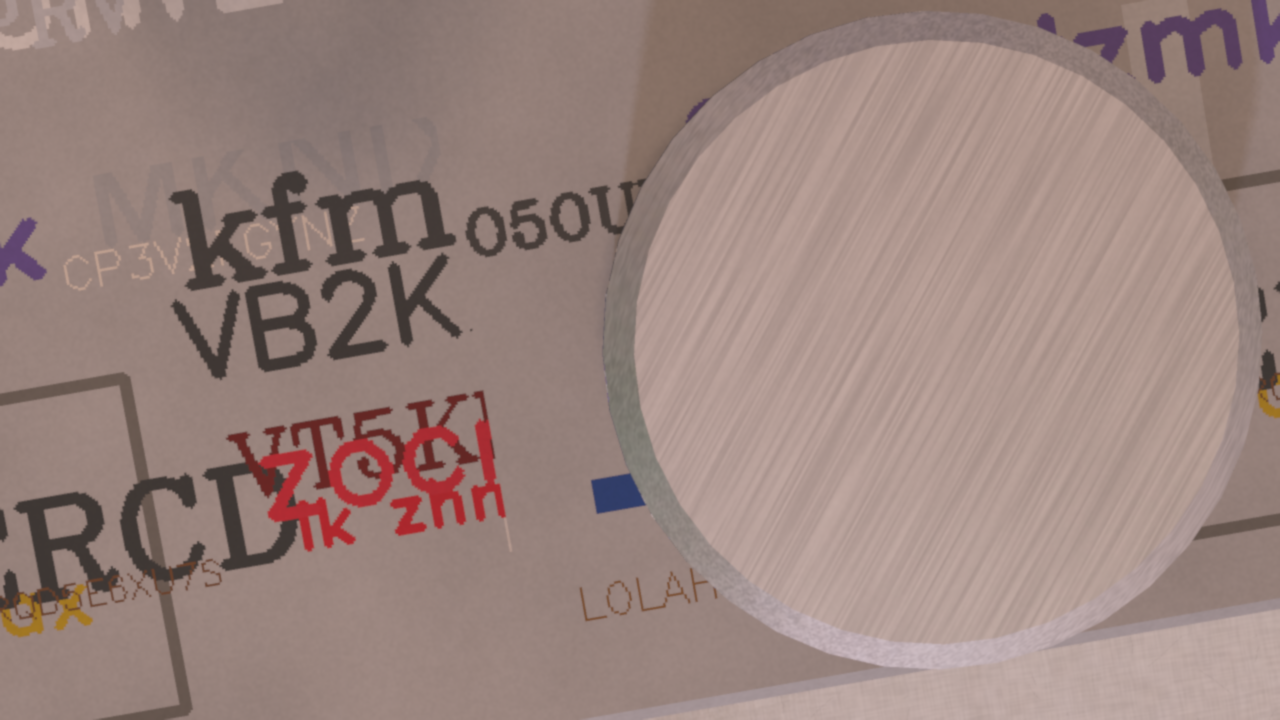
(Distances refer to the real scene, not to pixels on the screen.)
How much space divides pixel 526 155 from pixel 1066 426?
3.39 inches

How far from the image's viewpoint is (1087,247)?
0.969 ft

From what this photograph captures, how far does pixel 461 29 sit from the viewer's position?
0.328 meters

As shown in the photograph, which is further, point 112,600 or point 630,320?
point 112,600

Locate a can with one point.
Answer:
(932,340)

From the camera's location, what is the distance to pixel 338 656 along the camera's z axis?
1.094ft

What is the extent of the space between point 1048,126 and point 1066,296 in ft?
0.071

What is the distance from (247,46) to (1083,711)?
81.0cm

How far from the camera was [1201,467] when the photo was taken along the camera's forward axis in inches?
11.69

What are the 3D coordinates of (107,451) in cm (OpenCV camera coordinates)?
(-7.6, 1.3, 33.2)

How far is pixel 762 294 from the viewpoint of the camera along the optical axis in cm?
29.5

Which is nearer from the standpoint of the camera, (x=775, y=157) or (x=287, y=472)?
(x=775, y=157)

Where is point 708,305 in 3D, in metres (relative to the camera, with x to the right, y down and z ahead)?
(0.009, -0.007, 0.296)

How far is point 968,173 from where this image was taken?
0.967ft

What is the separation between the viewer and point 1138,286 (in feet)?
0.970

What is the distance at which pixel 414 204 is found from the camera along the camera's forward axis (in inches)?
12.98

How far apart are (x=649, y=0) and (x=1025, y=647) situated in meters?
0.104
